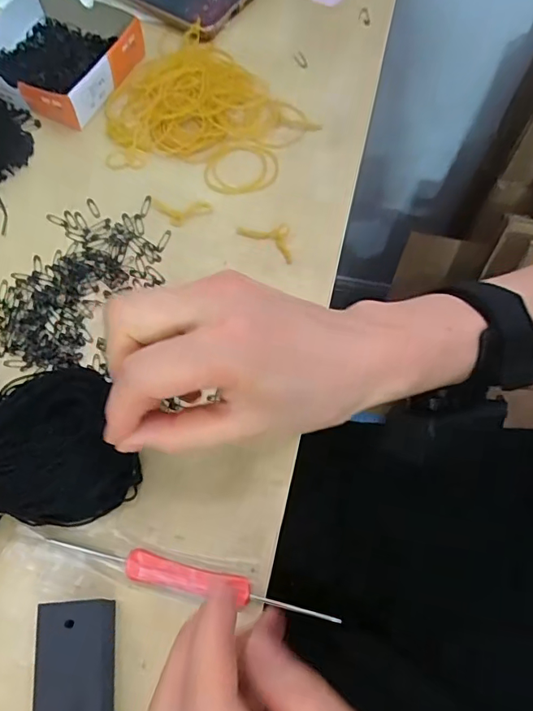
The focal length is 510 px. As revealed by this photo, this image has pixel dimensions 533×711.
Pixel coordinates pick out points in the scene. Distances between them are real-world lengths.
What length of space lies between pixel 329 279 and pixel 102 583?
0.236m

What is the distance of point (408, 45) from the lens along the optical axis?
0.703 m

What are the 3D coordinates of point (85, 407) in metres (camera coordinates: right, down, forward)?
(-0.092, 0.027, 0.244)

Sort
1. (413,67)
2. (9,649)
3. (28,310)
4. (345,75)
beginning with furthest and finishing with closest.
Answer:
(413,67), (345,75), (28,310), (9,649)

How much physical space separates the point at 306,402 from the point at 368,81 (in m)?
0.345

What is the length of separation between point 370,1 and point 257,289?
387 millimetres

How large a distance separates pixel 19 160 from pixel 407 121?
623mm

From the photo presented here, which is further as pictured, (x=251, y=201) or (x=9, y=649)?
(x=251, y=201)

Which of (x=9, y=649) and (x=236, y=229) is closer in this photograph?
(x=9, y=649)

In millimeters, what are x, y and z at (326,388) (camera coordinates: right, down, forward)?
(24, 15, 216)

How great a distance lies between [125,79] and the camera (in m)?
0.425

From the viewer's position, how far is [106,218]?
0.367m

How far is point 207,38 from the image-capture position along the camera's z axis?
457 millimetres

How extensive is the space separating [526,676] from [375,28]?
1.684ft

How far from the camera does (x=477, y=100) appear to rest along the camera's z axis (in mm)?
869

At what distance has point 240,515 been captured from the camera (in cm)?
27.1

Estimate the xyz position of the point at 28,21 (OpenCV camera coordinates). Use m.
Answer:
(-0.212, -0.290, 0.456)

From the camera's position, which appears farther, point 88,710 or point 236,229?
point 236,229

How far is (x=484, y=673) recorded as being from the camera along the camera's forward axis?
0.347 m

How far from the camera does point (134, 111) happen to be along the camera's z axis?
41.8cm

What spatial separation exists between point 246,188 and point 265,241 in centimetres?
5.2

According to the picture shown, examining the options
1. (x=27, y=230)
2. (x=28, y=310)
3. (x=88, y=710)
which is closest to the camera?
(x=88, y=710)

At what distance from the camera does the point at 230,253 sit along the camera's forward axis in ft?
1.151
